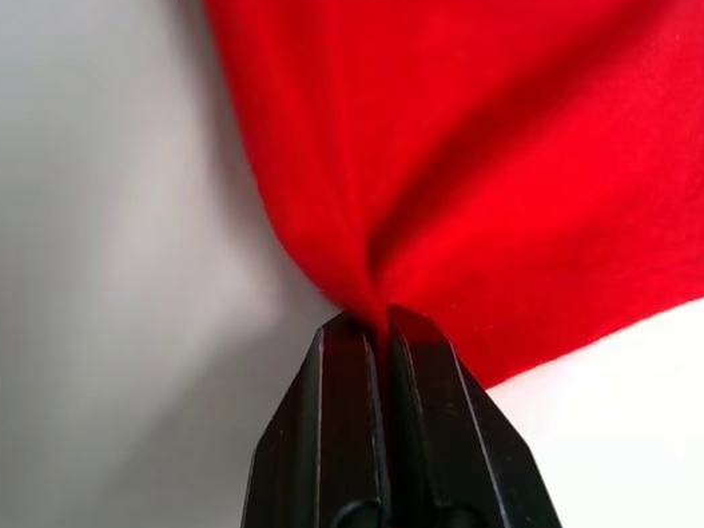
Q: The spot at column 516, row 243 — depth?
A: 11.1 centimeters
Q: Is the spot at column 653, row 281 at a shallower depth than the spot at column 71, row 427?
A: no
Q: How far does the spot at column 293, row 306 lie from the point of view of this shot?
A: 9.4 centimeters
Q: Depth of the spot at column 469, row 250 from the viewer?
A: 10.4 centimeters
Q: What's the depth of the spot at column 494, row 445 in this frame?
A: 6.3 centimeters
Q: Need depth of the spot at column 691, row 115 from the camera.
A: 13.8 centimeters
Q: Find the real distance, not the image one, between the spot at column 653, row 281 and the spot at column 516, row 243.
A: 4.6 centimeters
